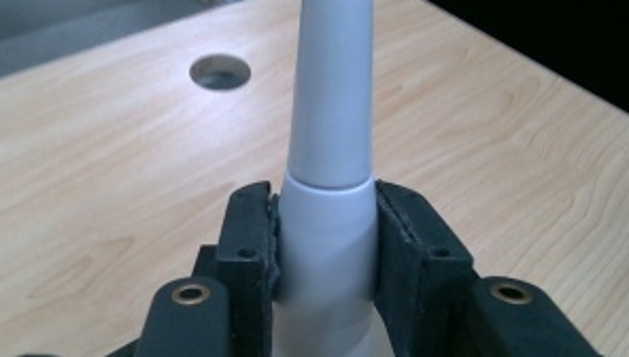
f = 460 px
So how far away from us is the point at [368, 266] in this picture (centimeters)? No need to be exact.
10 cm.
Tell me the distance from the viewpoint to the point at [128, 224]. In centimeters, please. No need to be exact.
26 cm.
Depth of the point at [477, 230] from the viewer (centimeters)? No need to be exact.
30 cm.
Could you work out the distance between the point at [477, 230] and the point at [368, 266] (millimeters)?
223 mm.
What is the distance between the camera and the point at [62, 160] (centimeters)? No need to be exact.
29 cm.
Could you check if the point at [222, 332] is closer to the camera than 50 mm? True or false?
False.
